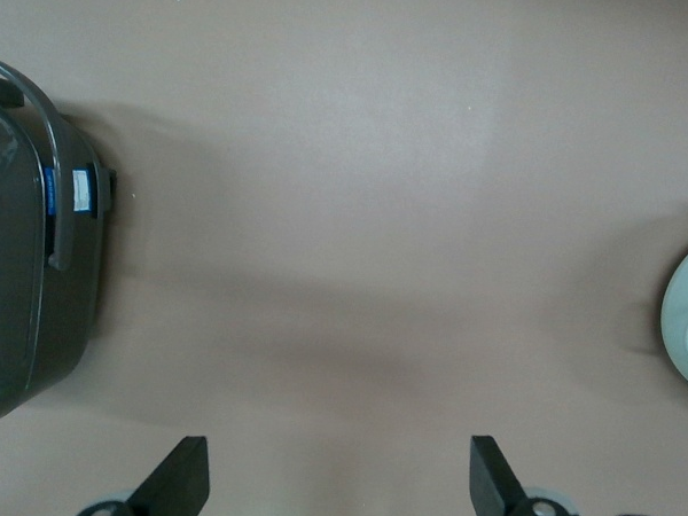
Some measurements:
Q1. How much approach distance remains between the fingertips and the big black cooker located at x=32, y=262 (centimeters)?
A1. 27.0 cm.

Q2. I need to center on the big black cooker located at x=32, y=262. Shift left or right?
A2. Left.

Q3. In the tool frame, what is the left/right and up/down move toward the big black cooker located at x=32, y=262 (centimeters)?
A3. Left by 31.7 cm and up by 5.4 cm.

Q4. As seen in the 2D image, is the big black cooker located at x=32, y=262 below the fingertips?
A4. No.

